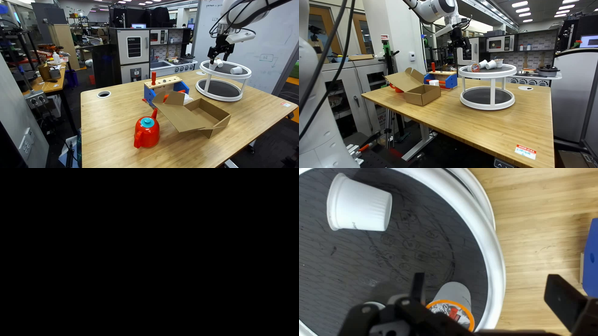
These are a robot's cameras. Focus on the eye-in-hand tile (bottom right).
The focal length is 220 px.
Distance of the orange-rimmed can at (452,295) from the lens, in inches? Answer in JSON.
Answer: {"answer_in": 8.4}
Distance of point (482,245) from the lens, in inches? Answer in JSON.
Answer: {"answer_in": 8.4}
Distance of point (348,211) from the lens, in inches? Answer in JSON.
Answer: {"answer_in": 7.1}
